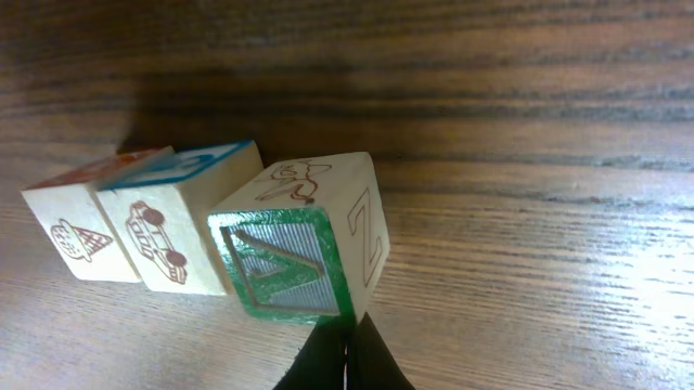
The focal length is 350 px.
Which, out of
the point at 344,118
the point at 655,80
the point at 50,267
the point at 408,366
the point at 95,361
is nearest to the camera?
the point at 655,80

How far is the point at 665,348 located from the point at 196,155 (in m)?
0.13

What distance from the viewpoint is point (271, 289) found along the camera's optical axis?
0.08 meters

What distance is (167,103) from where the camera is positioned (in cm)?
10.4

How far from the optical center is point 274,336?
13.7 centimetres

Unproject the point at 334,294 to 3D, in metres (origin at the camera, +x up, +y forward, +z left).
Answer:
(-0.021, 0.074, 0.002)

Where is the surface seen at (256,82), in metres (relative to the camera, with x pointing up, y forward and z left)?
(0.029, 0.091, 0.023)

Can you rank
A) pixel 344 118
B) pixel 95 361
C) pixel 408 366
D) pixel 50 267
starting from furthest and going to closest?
1. pixel 95 361
2. pixel 50 267
3. pixel 408 366
4. pixel 344 118

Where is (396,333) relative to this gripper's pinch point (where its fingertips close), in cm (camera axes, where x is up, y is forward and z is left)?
(-1.1, 2.0, -1.7)

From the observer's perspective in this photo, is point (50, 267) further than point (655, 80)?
Yes

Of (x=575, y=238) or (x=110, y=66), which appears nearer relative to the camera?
(x=575, y=238)

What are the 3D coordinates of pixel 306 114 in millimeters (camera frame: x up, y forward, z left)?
(20, 91, 10)

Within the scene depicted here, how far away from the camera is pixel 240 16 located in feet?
0.28

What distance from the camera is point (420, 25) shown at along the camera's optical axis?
0.07m

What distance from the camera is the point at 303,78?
87 millimetres

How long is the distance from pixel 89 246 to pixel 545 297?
12.4 centimetres

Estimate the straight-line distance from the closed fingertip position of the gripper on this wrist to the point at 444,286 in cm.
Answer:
3.0

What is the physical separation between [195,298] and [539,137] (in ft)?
0.45

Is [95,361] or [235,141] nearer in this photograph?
[235,141]

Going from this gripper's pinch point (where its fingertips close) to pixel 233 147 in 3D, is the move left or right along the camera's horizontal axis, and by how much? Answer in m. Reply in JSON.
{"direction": "left", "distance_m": 0.030}

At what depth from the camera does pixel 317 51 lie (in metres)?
0.08

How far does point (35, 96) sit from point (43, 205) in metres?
0.05

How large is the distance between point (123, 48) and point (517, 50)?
10.4cm

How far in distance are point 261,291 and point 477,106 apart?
0.208ft

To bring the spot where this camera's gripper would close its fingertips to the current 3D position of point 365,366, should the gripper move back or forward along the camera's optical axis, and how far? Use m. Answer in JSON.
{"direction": "back", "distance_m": 0.033}

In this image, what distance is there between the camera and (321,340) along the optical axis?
7.1 cm

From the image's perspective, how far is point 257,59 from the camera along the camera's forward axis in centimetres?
8.8
